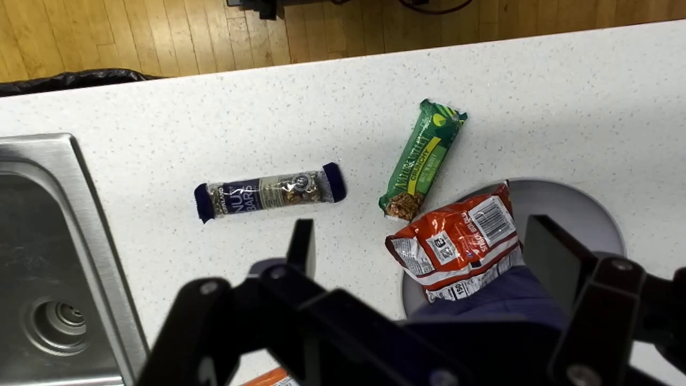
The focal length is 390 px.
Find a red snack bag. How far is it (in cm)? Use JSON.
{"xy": [456, 248], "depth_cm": 38.3}
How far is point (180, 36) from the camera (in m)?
1.293
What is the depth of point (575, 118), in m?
0.416
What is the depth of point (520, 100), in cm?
41.0
